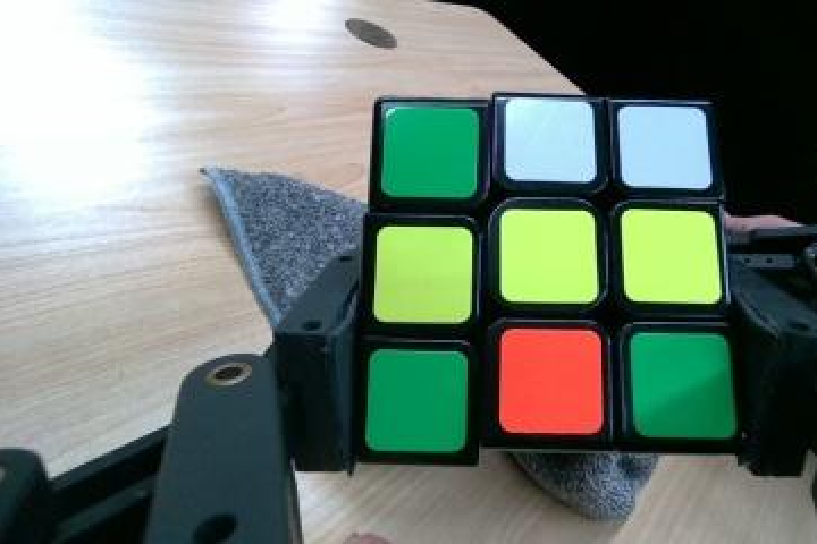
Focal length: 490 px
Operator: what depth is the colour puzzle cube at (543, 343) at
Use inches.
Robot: About 3in
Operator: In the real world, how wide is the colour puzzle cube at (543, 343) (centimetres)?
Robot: About 6cm
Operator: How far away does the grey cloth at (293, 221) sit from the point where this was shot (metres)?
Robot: About 0.24m
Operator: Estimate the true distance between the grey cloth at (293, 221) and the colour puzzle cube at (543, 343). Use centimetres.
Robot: About 19cm
